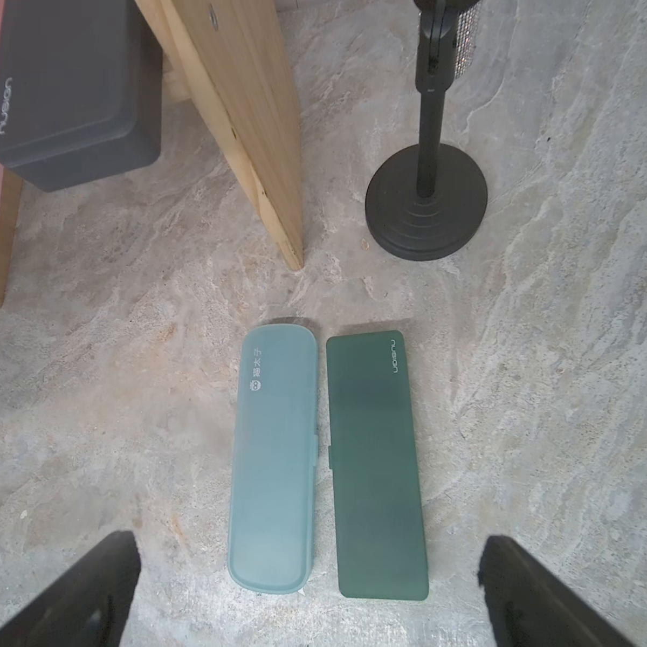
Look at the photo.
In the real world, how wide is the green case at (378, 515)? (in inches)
2.8
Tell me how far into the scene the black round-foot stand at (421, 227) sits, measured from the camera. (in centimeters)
34.2
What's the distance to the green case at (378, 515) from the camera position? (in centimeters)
29.7
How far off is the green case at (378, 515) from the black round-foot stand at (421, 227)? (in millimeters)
242
